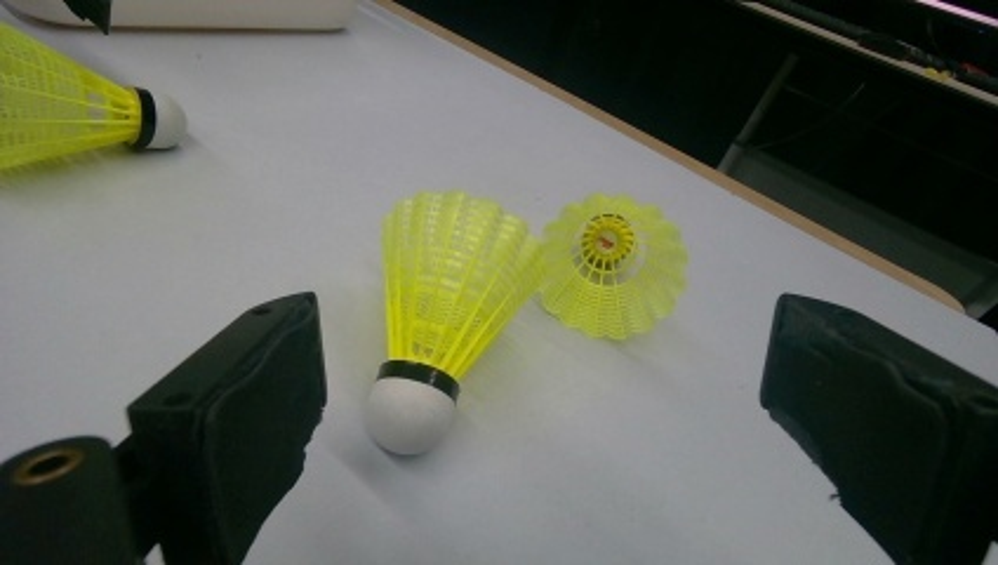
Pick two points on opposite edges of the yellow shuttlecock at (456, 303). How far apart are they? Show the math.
Actual span ≈ 7.7 cm
Edge pixels: (446, 428), (466, 196)
Apparent span = √((466 − 446)² + (428 − 196)²) = 233 px
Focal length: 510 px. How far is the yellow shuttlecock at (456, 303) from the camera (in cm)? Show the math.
Depth = focal length × actual span ÷ apparent span = 510 × 7.7 ÷ 233 = 16.9 cm
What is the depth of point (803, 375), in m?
0.082
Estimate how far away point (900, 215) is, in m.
1.445
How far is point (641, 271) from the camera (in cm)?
24.5
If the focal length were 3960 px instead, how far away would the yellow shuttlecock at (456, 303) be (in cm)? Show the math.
Depth = focal length × actual span ÷ apparent span = 3960 × 7.7 ÷ 233 = 130.9 cm
